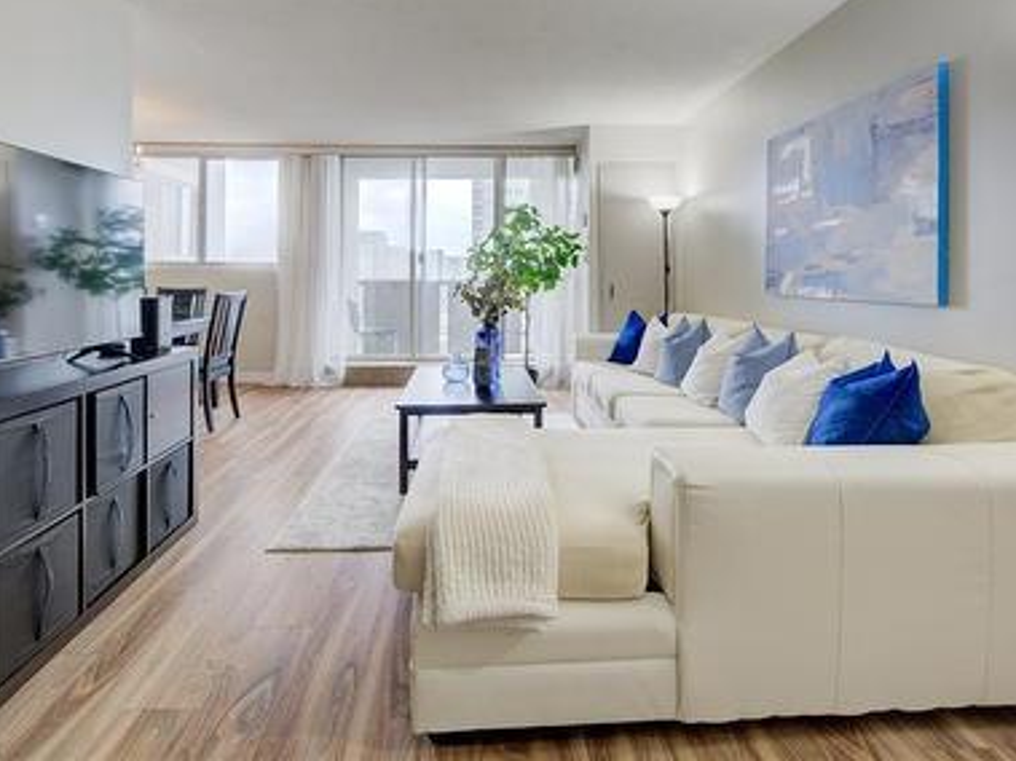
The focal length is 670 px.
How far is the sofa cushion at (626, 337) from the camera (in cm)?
476.2
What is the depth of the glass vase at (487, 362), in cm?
372.1
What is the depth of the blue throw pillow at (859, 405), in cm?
192.6
